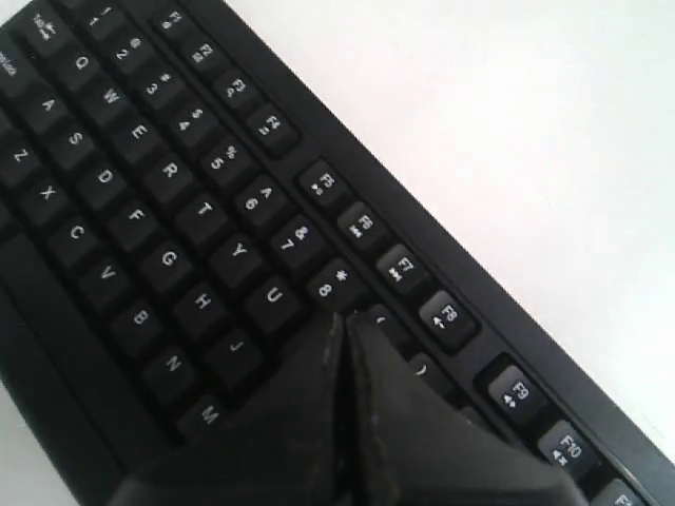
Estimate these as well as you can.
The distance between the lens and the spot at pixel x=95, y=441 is 16 cm.
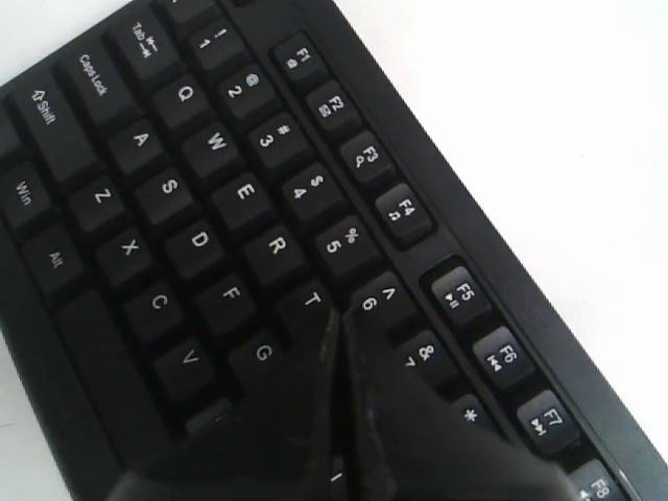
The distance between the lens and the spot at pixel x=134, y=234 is 15 cm.
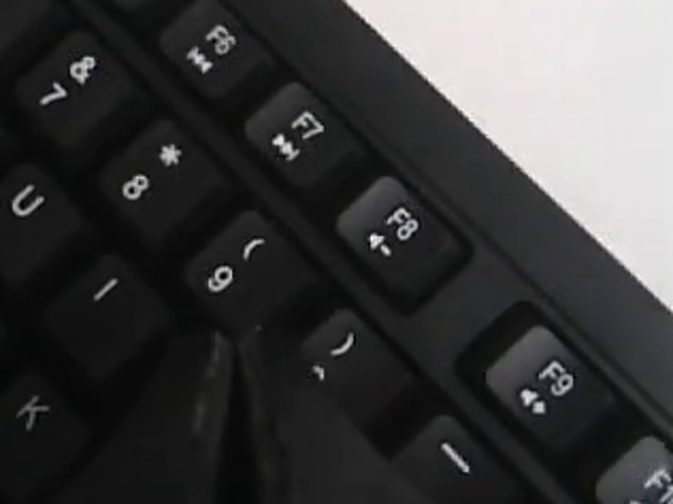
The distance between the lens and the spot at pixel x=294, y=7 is 15 cm.
